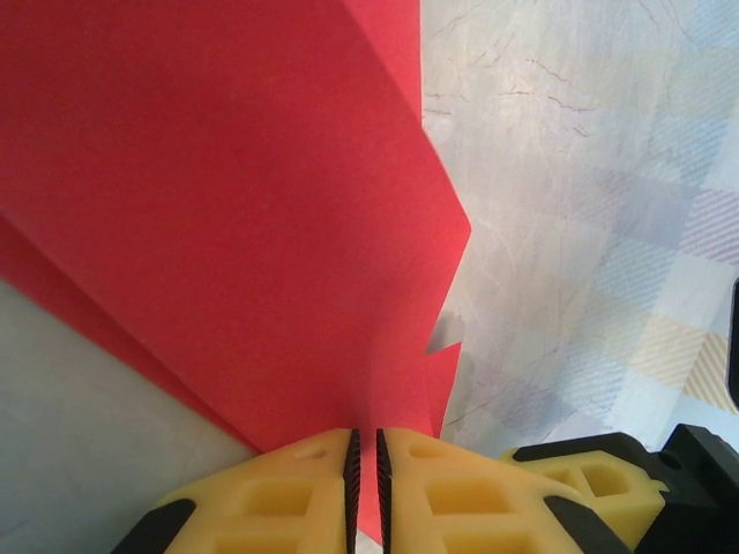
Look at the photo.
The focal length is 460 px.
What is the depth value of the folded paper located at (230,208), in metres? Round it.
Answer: ~0.06 m.
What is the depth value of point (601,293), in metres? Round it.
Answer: ~0.19 m.
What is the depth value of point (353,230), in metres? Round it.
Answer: ~0.07 m.
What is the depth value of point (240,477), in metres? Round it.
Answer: ~0.07 m.
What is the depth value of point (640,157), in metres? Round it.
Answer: ~0.16 m.
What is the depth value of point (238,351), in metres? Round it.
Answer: ~0.07 m.
